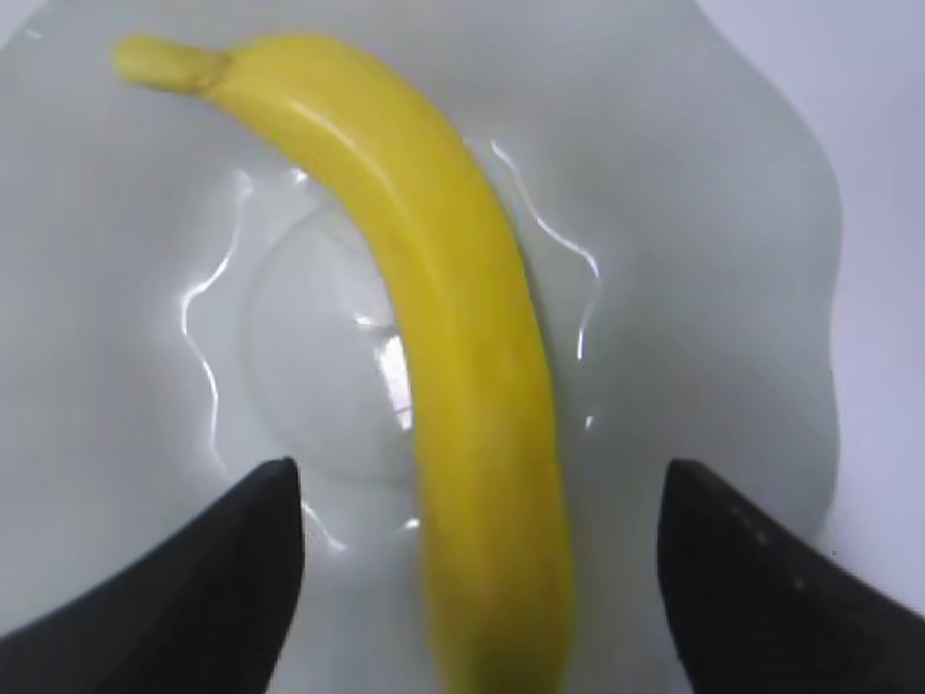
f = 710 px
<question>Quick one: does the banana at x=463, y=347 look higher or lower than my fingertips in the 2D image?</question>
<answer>higher</answer>
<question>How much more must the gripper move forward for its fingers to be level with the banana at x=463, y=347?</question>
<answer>5 centimeters</answer>
